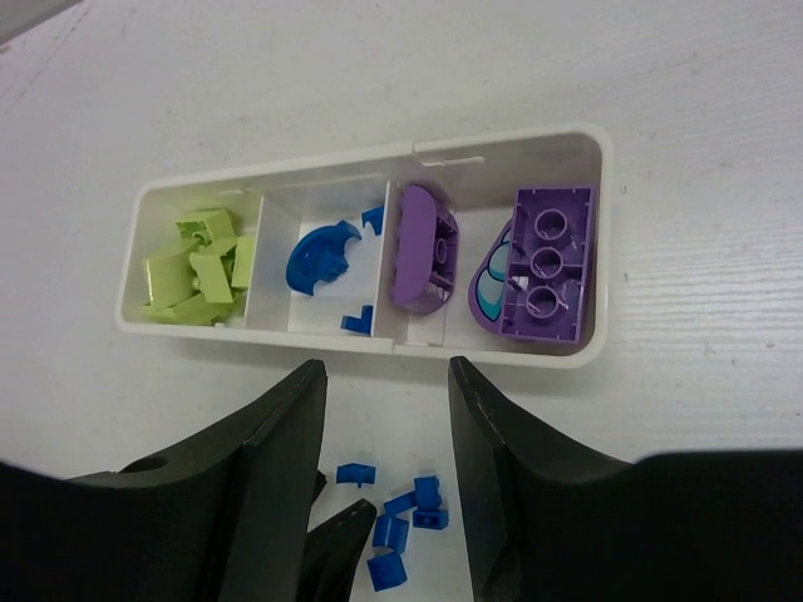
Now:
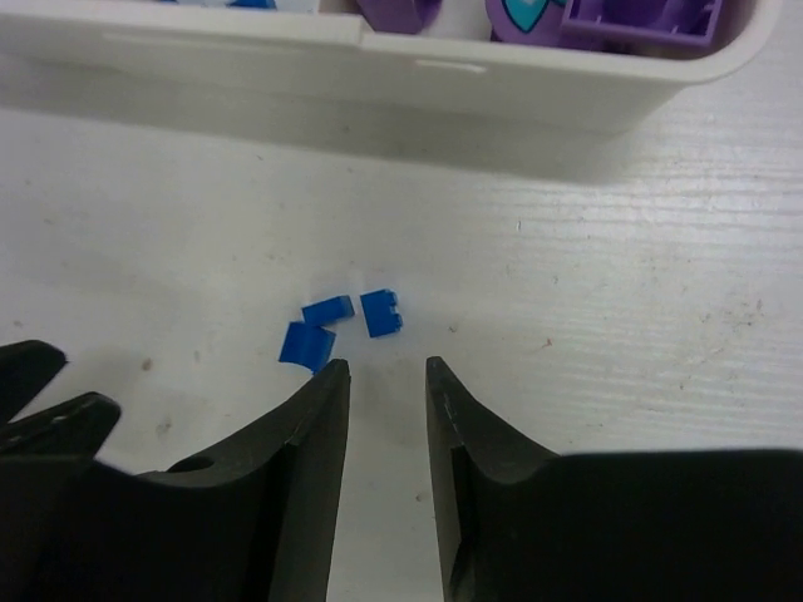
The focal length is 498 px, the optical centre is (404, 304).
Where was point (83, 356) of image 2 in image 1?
hidden
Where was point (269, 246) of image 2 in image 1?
[359, 446]
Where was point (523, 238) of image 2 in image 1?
hidden
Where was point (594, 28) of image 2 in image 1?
[517, 336]
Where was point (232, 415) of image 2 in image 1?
hidden
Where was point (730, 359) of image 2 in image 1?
hidden
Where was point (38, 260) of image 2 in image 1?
hidden
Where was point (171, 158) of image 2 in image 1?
hidden
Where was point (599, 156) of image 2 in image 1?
[567, 376]
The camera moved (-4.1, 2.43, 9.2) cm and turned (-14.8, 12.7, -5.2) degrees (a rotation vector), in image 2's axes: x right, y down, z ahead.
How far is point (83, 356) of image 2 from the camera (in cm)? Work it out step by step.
Same point in image 1: hidden, so can't triangulate
Estimated depth ≈ 21.3 cm
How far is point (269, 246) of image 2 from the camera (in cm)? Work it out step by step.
Same point in image 1: (359, 446)
Lens distortion: small
Without the rotation = (359, 446) rotated by (14.8, -12.7, 5.2) degrees = (240, 307)
Parallax in y = 307 − 246 = 61 px
Pixels from centre = 307 − 304 = 3 px
Depth = (focal length × move down − pixels from centre × move ahead) ÷ parallax = (498 × 2.43 − 3 × 9.2) ÷ 61 = (1210.14 − 27.6) ÷ 61 = 1182.54 ÷ 61 = 19.4 cm
